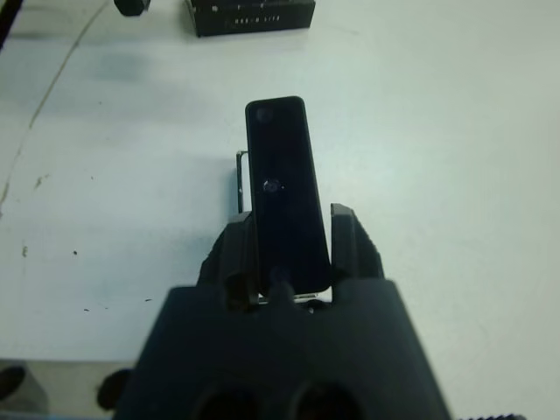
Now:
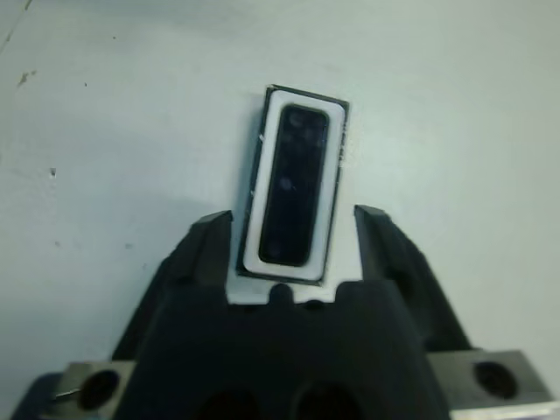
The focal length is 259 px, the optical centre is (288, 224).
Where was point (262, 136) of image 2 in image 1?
[240, 189]
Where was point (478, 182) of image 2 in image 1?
[414, 189]
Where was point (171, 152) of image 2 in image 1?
[170, 216]
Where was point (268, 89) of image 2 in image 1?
[237, 155]
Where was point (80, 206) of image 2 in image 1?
[101, 274]
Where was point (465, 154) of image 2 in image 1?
[399, 170]
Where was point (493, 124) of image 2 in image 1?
[414, 144]
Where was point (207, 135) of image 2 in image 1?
[196, 197]
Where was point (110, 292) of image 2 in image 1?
[137, 341]
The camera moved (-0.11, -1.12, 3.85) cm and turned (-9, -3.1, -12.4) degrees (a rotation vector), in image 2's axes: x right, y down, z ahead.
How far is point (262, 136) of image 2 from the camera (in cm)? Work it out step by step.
Match in image 1: (240, 189)
Lens distortion: small
With the camera's turn undone = (240, 189) rotated by (9, 3.1, 12.4) degrees = (266, 139)
Parallax in x = 266 - 262 = 4 px, too small to triangulate
Depth ≈ 14.8 cm
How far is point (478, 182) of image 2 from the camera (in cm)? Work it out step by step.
Match in image 1: (414, 189)
Lens distortion: small
With the camera's turn undone = (414, 189) rotated by (9, 3.1, 12.4) degrees = (445, 177)
Parallax in x = 445 - 478 = -33 px
Pixels from centre = 445 - 288 = 157 px
Depth = (focal length × move right - pixels from centre × move ahead) / parallax = (259 × (-0.11) - 157 × 3.85) / (-33) = (-28.49 - 604.45) / (-33) = -632.94 / (-33) = 19.2 cm
